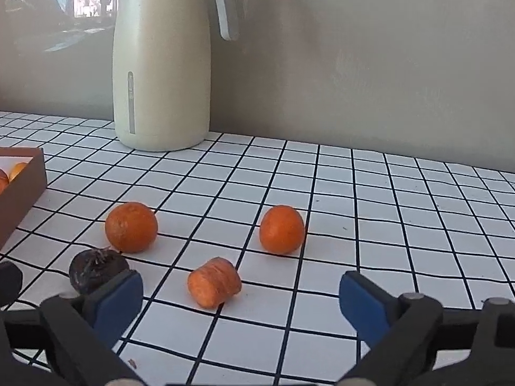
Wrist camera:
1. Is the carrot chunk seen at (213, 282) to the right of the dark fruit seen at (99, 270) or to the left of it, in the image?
right
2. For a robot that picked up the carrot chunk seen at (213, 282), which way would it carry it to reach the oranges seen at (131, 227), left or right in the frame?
left
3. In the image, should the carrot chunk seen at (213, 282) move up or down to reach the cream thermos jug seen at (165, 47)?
up
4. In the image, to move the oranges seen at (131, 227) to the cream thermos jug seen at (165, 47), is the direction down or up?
up
